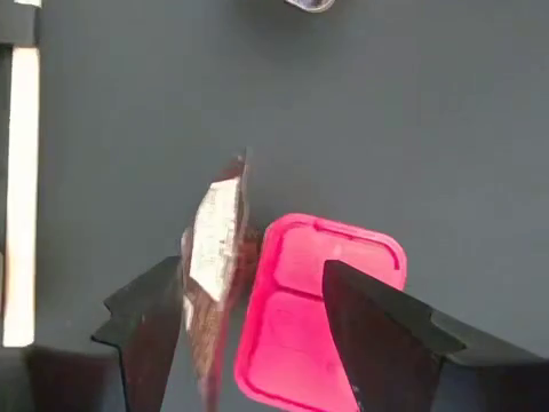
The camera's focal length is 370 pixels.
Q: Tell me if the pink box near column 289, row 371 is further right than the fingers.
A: yes
